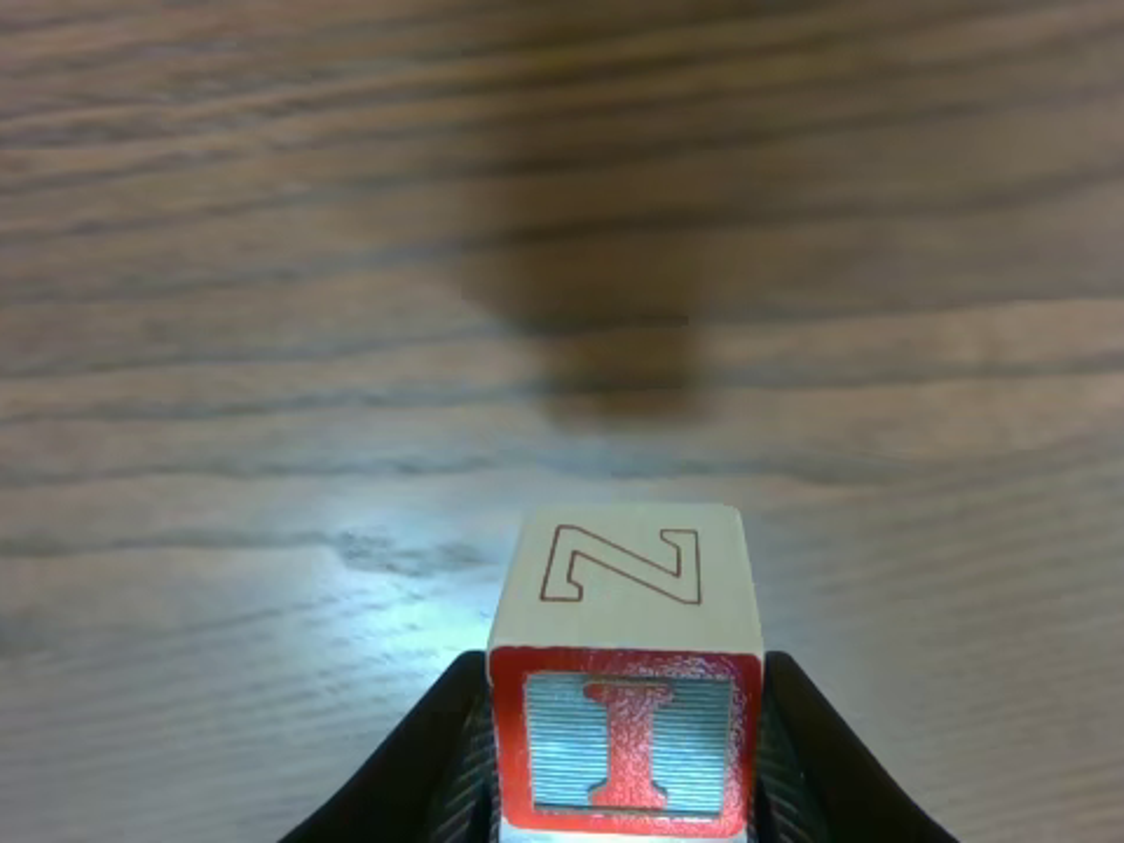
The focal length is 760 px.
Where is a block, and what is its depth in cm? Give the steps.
Pixel: (624, 654)
Edge pixels: (488, 670), (762, 670)
Apparent size = 762 - 488 = 274 px
Actual size ≈ 2.9 cm
Depth = focal length × actual size / apparent size = 760 × 2.9 / 274 = 8.0 cm
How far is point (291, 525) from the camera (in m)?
0.149
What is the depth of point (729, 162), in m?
0.134
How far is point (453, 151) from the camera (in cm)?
13.1
